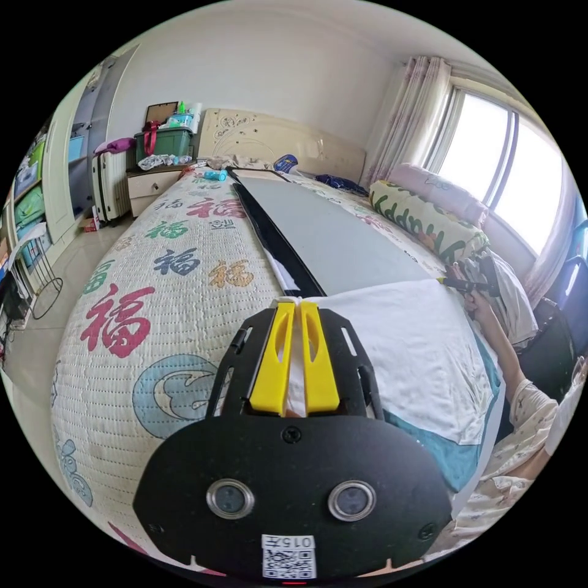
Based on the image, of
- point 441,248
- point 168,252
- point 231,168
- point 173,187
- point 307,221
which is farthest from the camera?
point 231,168

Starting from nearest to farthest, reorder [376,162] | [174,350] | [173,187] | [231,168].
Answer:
[174,350] < [173,187] < [231,168] < [376,162]

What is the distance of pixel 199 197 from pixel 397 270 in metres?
1.209

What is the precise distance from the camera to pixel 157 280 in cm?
36.2

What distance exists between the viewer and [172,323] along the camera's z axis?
298 millimetres

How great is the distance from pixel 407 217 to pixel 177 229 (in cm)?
218.7

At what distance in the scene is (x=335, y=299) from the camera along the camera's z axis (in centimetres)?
43.3

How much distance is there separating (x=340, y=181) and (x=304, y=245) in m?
3.063

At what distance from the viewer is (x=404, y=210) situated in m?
1.643

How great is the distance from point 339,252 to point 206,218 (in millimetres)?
601

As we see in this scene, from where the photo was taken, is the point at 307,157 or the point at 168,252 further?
the point at 307,157

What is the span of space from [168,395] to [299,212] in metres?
0.981

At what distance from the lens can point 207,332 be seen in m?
0.308

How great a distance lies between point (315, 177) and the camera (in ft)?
9.443

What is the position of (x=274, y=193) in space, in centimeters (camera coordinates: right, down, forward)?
(-15.8, -79.8, 115.4)

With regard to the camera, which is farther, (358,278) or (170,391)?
(358,278)

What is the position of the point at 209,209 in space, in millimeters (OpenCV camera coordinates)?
(-442, -461, 750)

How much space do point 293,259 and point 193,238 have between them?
36.7 cm

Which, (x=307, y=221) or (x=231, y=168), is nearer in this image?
(x=307, y=221)

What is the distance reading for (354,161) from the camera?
3020mm

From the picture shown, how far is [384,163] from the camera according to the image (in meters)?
2.470

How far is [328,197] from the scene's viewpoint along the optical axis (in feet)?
5.505

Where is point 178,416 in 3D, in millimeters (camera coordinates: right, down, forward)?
(-180, 180, 189)
